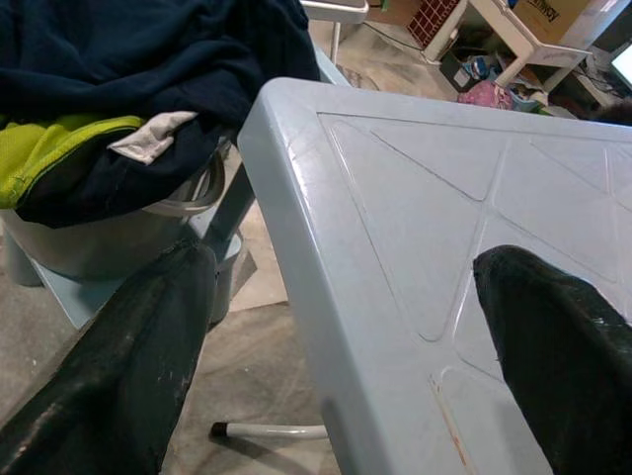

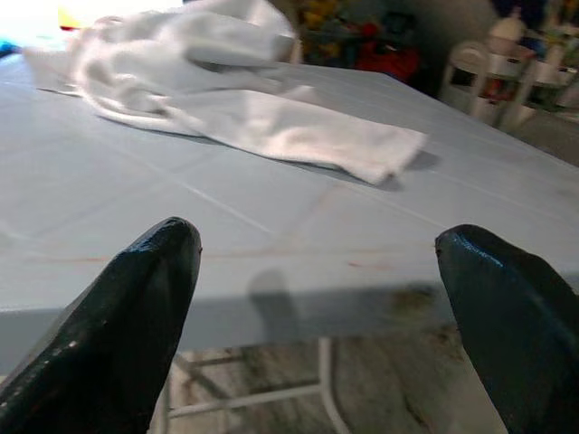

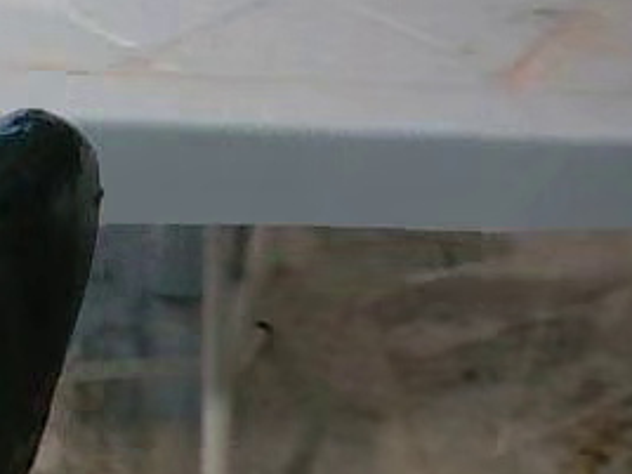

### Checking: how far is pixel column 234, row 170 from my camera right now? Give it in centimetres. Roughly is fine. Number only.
32

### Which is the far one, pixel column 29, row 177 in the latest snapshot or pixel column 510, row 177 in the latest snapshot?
pixel column 510, row 177 in the latest snapshot

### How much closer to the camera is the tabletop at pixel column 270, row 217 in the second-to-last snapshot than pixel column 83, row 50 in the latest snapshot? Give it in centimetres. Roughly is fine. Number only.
9

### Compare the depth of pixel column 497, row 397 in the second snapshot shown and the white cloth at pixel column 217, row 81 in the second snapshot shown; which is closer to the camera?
pixel column 497, row 397 in the second snapshot shown

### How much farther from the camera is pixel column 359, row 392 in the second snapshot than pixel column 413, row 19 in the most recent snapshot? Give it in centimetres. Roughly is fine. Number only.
57

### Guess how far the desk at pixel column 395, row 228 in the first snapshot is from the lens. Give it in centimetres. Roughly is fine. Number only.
20

